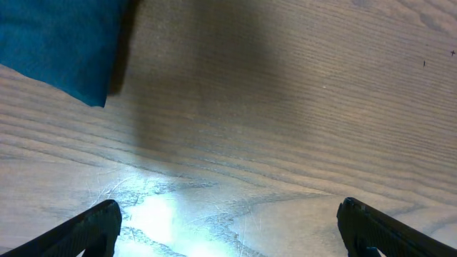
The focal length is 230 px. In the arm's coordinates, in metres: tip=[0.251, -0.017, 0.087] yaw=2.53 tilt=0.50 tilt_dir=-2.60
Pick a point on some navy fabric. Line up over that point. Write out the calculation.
Navy fabric: at (59, 33)
Going straight down, the gripper lands at: (202, 168)
Error right in the image ≈ -0.085 m
Error up in the image ≈ 0.086 m
Image right, in the arm's axes = (cos(yaw), sin(yaw)) = (cos(2.53), sin(2.53)) = (-0.819, 0.574)
Image up, in the arm's axes = (-sin(yaw), cos(yaw)) = (-0.574, -0.819)
Move = error right × image right + error up × image up = -0.085 × (-0.819, 0.574) + 0.086 × (-0.574, -0.819) = (0.020, -0.119) m
New position = tip + move = (0.251, -0.017) + (0.020, -0.119) = (0.271, -0.136) m
Distance to move = √(0.020² + (-0.119)²) = 0.121 m
Lined up before the move (within 0.02 m)? 0.121 ≥ 0.02, so no
